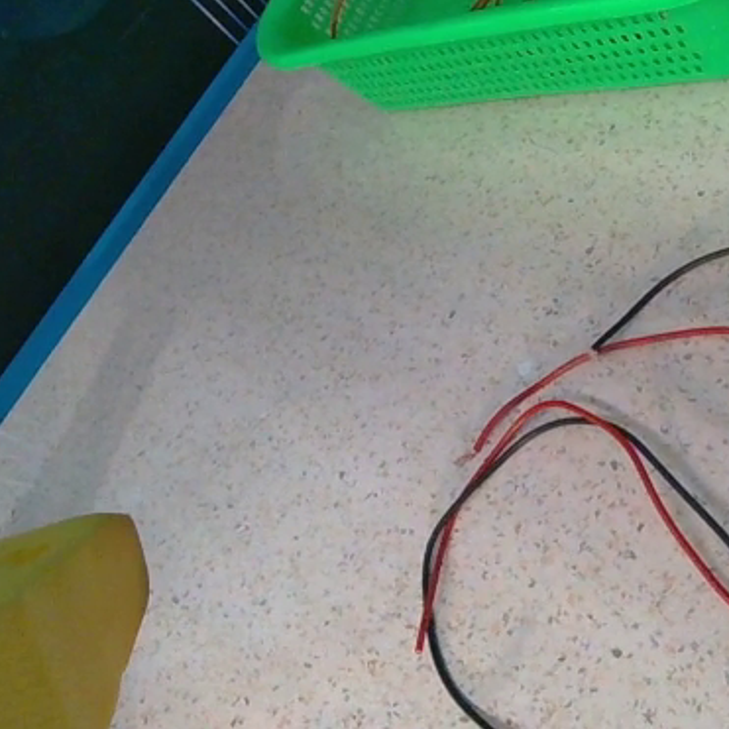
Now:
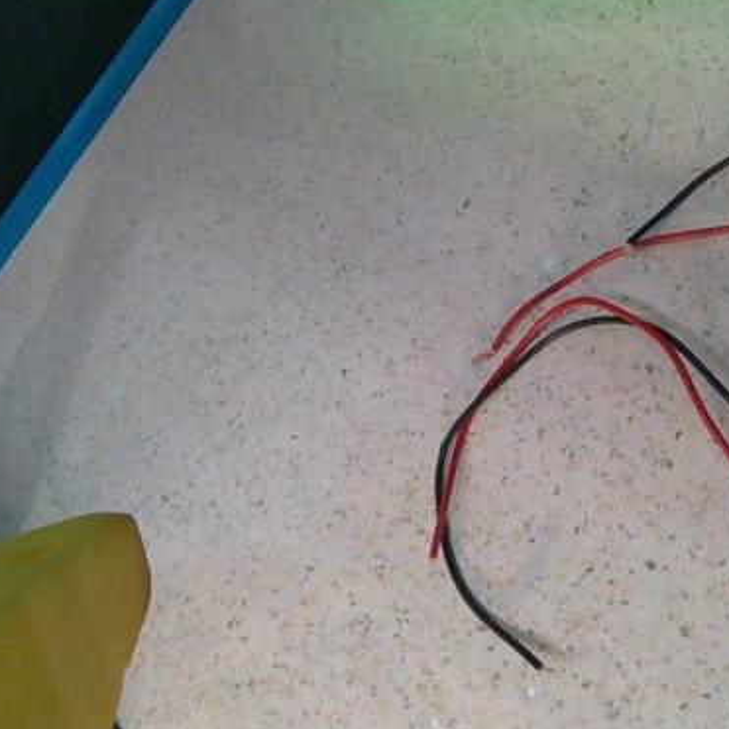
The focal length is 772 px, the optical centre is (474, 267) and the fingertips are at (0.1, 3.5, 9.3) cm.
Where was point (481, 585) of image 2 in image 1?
[464, 676]
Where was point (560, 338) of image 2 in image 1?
[535, 439]
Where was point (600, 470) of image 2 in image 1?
[570, 563]
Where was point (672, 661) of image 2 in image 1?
out of view
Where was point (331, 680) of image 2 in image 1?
out of view
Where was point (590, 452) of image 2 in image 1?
[562, 546]
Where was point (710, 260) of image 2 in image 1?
[666, 363]
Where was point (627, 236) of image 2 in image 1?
[593, 342]
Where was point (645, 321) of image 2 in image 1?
[608, 421]
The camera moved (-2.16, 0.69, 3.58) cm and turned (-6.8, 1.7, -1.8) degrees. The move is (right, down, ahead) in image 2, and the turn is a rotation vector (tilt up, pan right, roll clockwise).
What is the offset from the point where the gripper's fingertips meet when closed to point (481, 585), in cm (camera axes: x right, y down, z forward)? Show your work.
In image 1: (464, 676)
Lens distortion: small
With the camera's turn undone = (464, 676) rotated by (6.8, -1.7, 1.8) degrees = (431, 565)
Shift in x = 431 - 481 = -50 px
Pixels from centre = 431 - 474 = -43 px
Depth = (focal length × move right - pixels from centre × move ahead) / shift = (772 × (-2.16) - (-43) × 3.58) / (-50) = (-1667.52 - (-153.94)) / (-50) = -1513.58 / (-50) = 30.3 cm
Right of the camera = (x - centre x) × depth / focal length = (481 - 474) × 30.3 / 772 = 0.3 cm
Down from the camera = (y - centre y) × depth / focal length = (585 - 267) × 30.3 / 772 = 12.5 cm
From the fingertips = (right, down, depth) - fingertips = (0.3, 12.5, 30.3) - (0.1, 3.5, 9.3) = (0.2, 9.0, 21.0) cm
Between the fingers? no
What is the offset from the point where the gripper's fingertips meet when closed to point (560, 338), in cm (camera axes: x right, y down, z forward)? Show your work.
In image 1: (535, 439)
Lens distortion: small
With the camera's turn undone = (535, 439) rotated by (6.8, -1.7, 1.8) degrees = (507, 346)
Shift in x = 507 - 560 = -53 px
Pixels from centre = 507 - 474 = 33 px
Depth = (focal length × move right - pixels from centre × move ahead) / shift = (772 × (-2.16) - 33 × 3.58) / (-53) = (-1667.52 - 118.14) / (-53) = -1785.66 / (-53) = 33.7 cm
Right of the camera = (x - centre x) × depth / focal length = (560 - 474) × 33.7 / 772 = 3.8 cm
Down from the camera = (y - centre y) × depth / focal length = (338 - 267) × 33.7 / 772 = 3.1 cm
From the fingertips = (right, down, depth) - fingertips = (3.8, 3.1, 33.7) - (0.1, 3.5, 9.3) = (3.7, -0.4, 24.4) cm
Between the fingers? no
